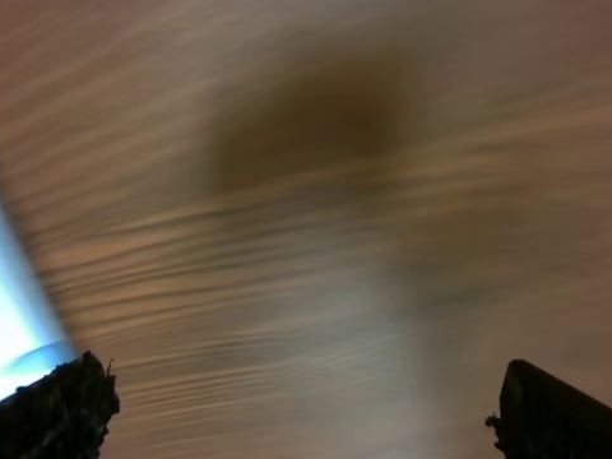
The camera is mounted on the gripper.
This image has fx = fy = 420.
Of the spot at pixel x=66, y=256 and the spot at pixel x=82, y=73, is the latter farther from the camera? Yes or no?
No
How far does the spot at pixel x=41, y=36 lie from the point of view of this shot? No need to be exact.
16cm
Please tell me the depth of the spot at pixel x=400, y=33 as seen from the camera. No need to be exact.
15cm
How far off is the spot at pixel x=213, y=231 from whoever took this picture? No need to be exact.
19cm
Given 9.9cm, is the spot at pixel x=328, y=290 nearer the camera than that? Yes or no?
No
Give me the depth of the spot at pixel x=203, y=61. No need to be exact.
16cm
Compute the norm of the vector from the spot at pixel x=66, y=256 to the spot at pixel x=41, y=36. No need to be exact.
9cm
